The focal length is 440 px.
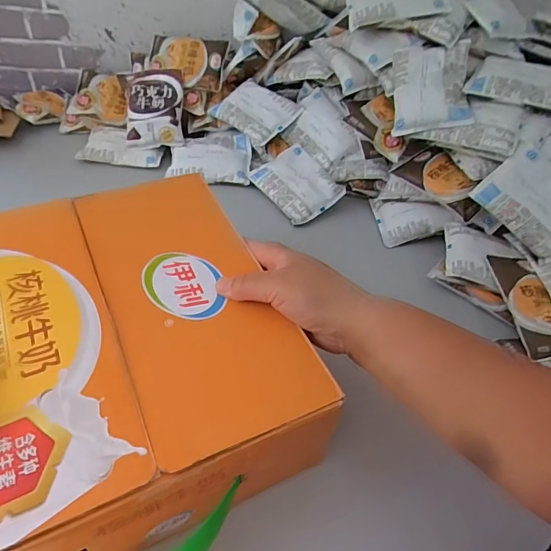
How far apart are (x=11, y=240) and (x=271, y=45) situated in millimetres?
501

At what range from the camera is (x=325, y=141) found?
0.666 meters

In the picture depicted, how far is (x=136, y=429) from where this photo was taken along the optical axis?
0.291 metres

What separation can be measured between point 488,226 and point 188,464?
46.3cm

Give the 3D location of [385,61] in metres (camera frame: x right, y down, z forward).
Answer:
(0.150, -0.291, 0.606)

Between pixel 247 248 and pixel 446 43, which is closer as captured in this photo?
pixel 247 248

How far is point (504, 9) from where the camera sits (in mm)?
580

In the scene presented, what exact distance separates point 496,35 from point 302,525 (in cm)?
60.3

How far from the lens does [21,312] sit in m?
0.350

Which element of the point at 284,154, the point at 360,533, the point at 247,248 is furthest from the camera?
the point at 284,154

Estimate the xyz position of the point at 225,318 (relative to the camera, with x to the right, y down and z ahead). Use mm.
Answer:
(-41, 35, 362)

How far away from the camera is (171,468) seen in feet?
0.900

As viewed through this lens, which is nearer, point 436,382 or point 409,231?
point 436,382

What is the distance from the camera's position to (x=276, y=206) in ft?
2.094

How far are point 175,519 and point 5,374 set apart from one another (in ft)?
0.528

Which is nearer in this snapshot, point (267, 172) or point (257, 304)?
point (257, 304)

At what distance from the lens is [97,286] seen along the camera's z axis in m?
0.374

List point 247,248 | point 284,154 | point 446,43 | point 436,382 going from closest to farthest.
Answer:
point 436,382 < point 247,248 < point 446,43 < point 284,154

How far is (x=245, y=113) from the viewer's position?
68.5 centimetres

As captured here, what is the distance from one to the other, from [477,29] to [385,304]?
0.473 meters

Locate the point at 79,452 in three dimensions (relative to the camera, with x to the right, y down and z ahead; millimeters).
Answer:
(-123, 111, 279)

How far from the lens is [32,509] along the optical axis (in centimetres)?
25.4

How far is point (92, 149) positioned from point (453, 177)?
52.7 centimetres
